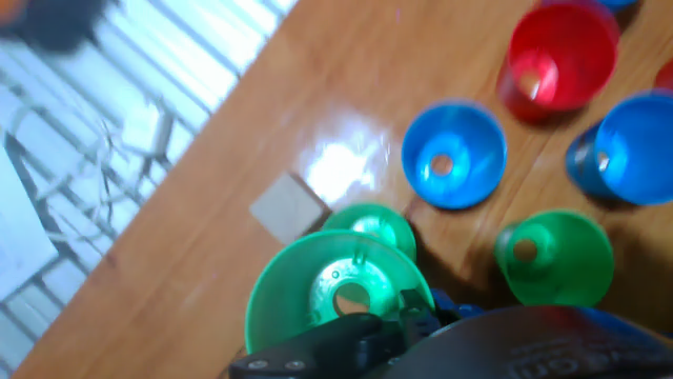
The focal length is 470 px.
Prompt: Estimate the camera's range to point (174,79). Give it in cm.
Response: 47.9 centimetres.

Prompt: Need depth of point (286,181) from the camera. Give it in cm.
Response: 41.1 centimetres.

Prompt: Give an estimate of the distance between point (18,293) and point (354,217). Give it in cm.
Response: 36.6 centimetres.

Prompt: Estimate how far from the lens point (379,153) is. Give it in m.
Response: 0.454 metres.

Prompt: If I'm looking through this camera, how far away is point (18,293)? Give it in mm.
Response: 494 millimetres.

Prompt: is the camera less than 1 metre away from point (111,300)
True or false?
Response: True.

